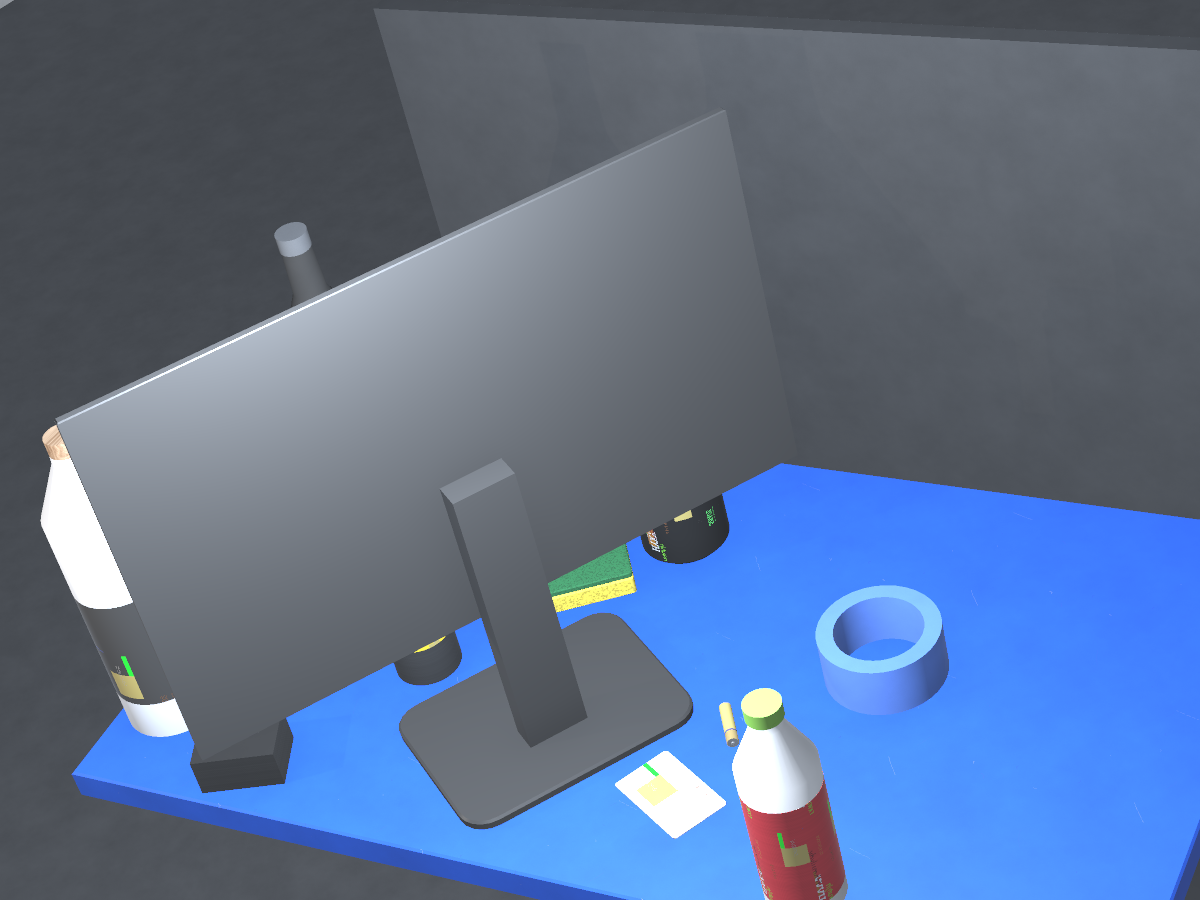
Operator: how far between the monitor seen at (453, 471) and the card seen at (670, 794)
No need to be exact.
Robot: 32 centimeters
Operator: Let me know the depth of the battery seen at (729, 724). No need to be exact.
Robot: 212 centimeters
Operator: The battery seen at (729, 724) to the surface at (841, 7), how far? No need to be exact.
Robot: 289 centimeters
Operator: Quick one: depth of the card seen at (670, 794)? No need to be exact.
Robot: 209 centimeters
